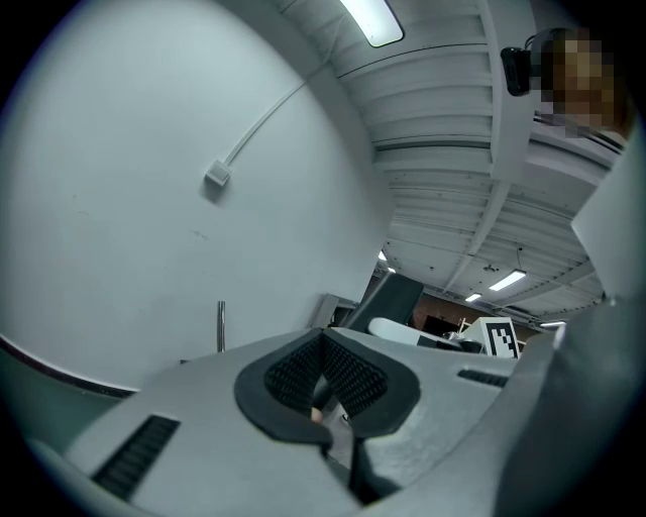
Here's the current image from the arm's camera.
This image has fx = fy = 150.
Looking through the camera, the surface at x=300, y=171 is about 0.852 metres away.
From where the picture was taken, the surface at x=306, y=176 is about 0.896 metres away.
From the viewpoint of this photo, the surface at x=298, y=270 is 1.042 metres away.
